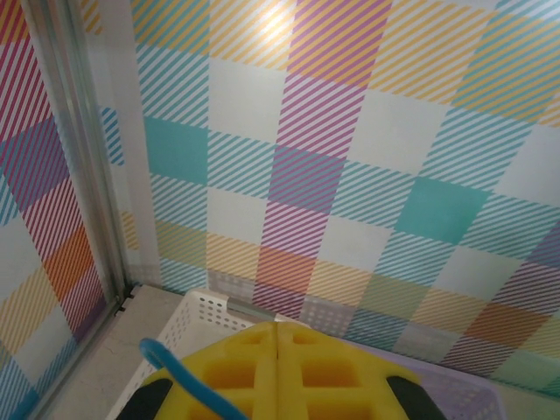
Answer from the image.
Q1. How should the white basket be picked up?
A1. Grip it by its rim and lift it gently, keeping it level.

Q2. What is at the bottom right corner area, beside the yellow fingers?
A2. It is a pale purple plastic basket.

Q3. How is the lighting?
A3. Dim, with a bright glare spot near the top

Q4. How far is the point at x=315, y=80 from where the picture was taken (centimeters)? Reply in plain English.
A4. About 36.8 cm.

